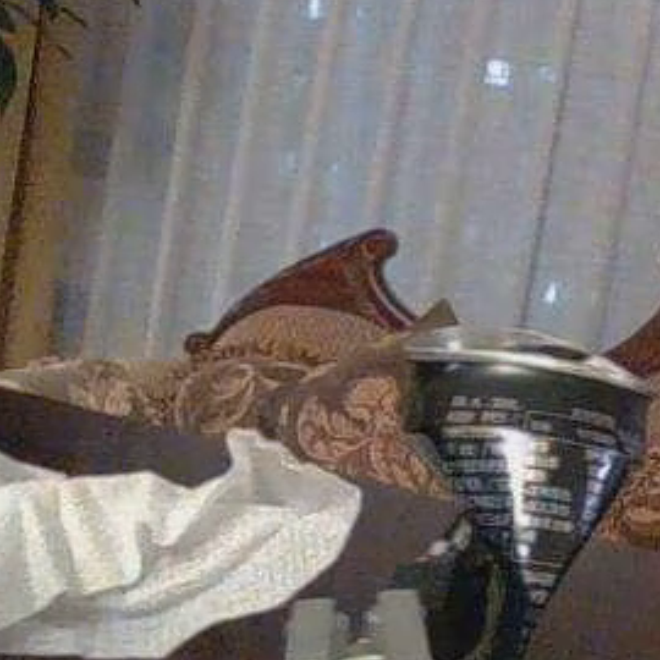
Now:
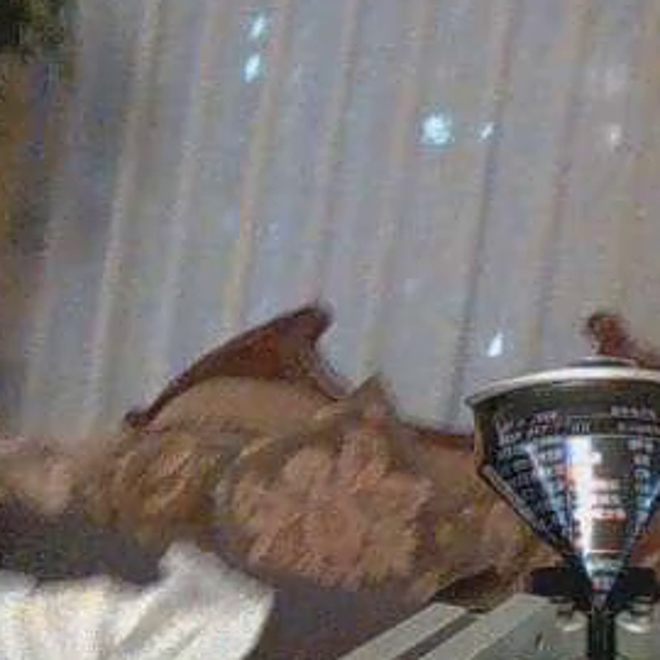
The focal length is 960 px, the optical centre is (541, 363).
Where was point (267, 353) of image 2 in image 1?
[330, 279]
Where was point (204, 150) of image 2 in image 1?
[267, 73]
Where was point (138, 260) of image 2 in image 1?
[200, 186]
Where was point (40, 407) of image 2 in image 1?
[102, 333]
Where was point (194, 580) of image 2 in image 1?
[265, 469]
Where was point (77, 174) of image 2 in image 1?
[139, 97]
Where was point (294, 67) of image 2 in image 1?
out of view
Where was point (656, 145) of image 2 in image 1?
out of view
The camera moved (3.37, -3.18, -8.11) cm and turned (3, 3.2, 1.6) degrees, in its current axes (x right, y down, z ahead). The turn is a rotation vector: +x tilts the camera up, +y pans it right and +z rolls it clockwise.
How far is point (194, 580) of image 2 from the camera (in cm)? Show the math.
Same point in image 1: (265, 469)
Lens distortion: small
With the camera's turn undone = (265, 469) rotated by (-3, -3.2, -1.6) degrees = (208, 531)
Parallax in y = 531 - 580 = -49 px
Pixels from centre = 531 - 363 = 168 px
Depth = (focal length * move down - pixels from centre * move ahead) / parallax = (960 * (-3.18) - 168 * (-8.11)) / (-49) = (-3052.8 - (-1362.48)) / (-49) = -1690.32 / (-49) = 34.5 cm
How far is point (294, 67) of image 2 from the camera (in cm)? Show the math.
Same point in image 1: out of view, so can't triangulate
Depth ~ 248.7 cm
